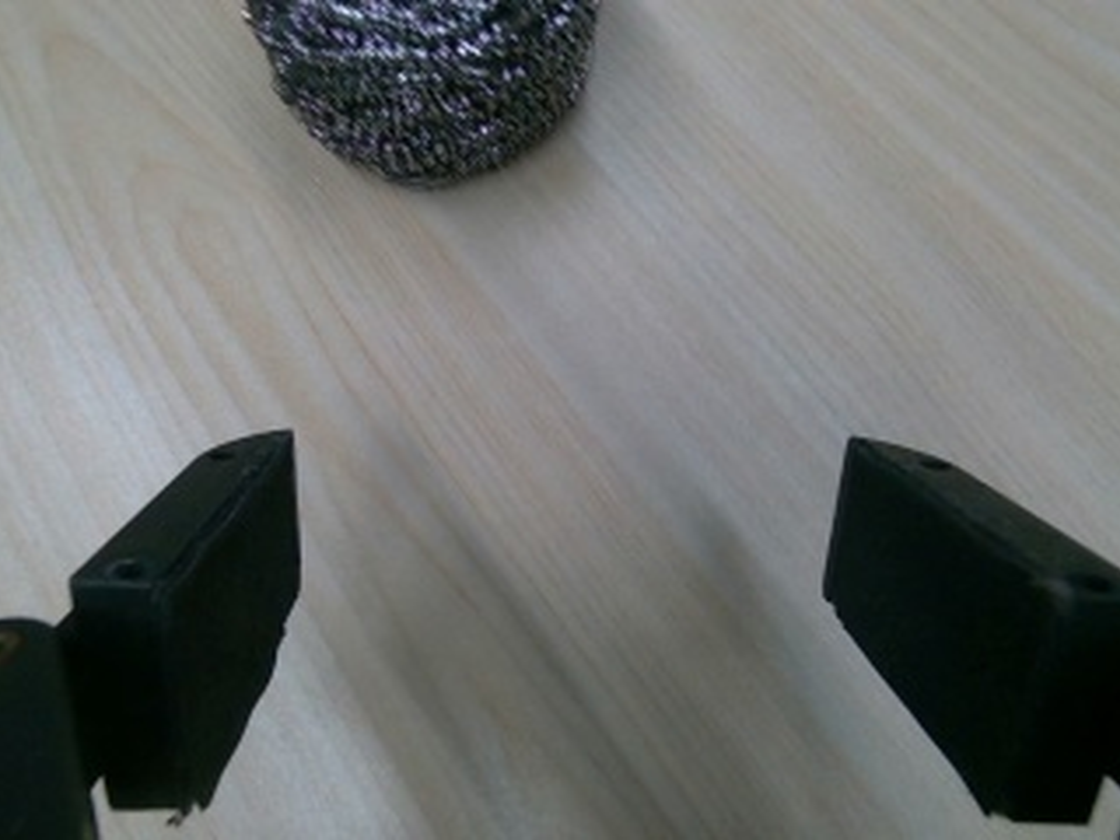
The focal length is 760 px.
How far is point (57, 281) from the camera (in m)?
0.140
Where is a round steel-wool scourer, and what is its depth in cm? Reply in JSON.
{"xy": [432, 85], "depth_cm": 11.4}
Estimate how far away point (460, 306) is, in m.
0.135
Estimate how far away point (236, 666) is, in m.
0.076
